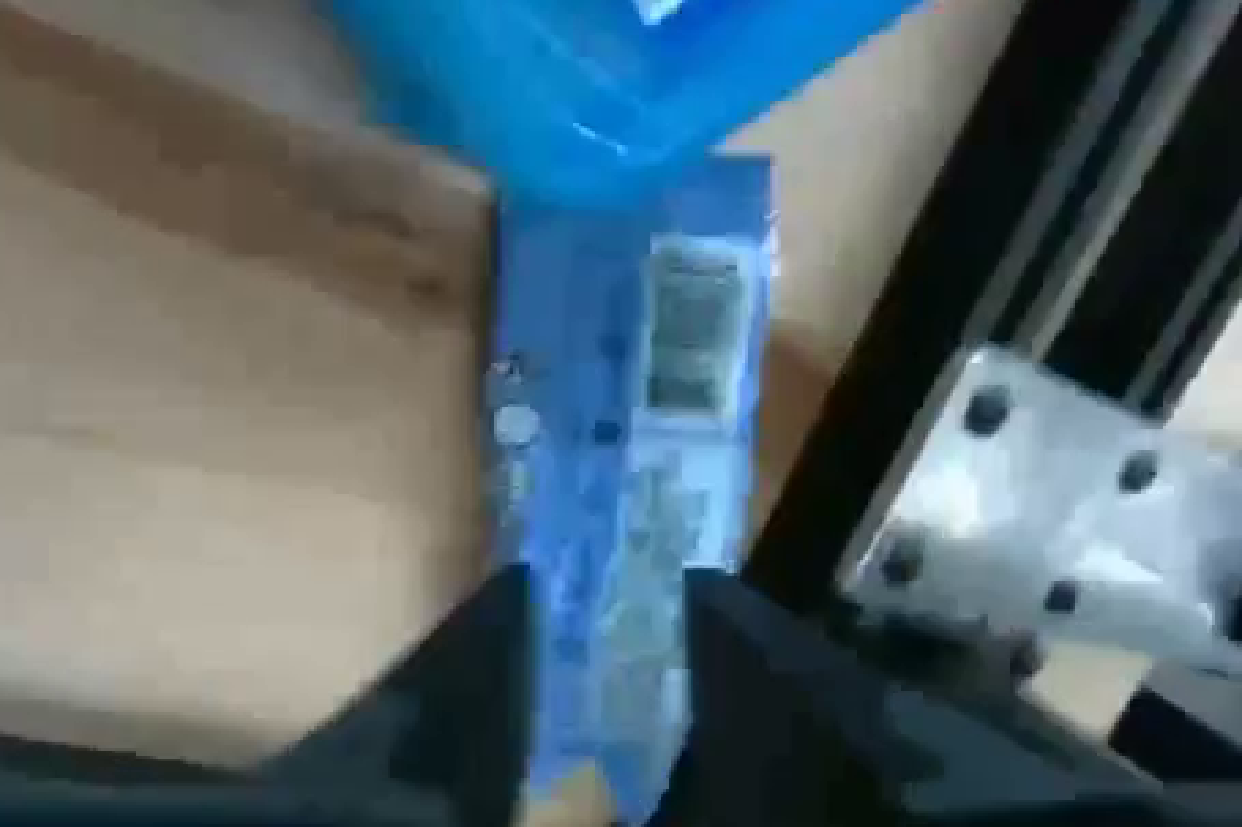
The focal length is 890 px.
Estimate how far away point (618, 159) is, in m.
0.09
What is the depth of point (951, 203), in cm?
16.3
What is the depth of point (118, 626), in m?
0.14
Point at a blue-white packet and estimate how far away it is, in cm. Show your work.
Pixel: (634, 285)
Edge pixels: (489, 474), (747, 496)
Size in the image = sqrt((747 - 489)^2 + (496 - 474)^2) = 259 px
True size: about 3.9 cm
Depth = focal length * true size / size in the image = 890 * 3.9 / 259 = 13.4 cm
